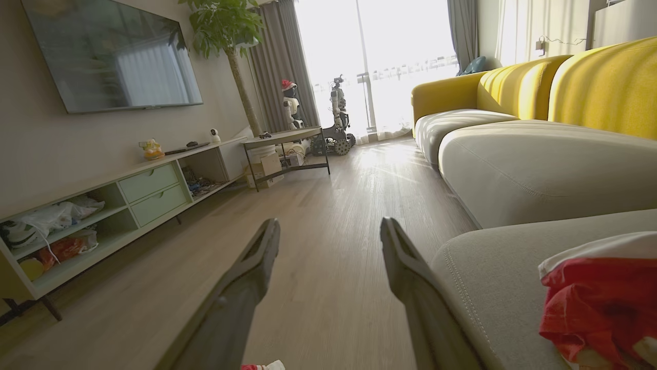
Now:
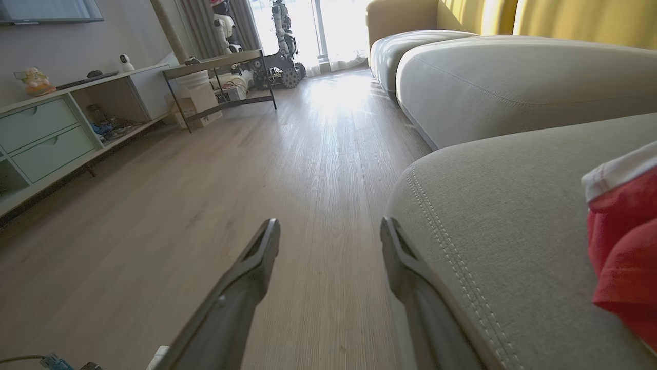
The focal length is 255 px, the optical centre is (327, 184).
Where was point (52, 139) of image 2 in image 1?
[159, 194]
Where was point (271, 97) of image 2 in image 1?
[326, 164]
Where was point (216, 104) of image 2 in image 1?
[280, 168]
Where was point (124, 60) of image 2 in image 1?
[214, 133]
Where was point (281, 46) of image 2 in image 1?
[336, 121]
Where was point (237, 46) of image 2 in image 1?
[299, 121]
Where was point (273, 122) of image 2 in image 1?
[327, 185]
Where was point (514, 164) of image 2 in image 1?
[516, 249]
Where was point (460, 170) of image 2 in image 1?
[479, 251]
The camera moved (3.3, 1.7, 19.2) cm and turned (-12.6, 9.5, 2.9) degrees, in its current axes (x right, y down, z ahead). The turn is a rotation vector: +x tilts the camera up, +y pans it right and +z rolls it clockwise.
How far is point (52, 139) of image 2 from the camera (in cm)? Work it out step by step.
Same point in image 1: (159, 194)
Lens distortion: too large to triangulate
Estimated depth ≈ 120.5 cm
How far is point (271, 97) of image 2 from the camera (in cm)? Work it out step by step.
Same point in image 1: (326, 164)
Lens distortion: small
Corrected for the turn = (326, 164) rotated by (12.6, -9.5, -2.9) degrees = (280, 106)
Parallax in x = 280 − 271 = 9 px, too small to triangulate
Estimated depth ≈ 213.0 cm
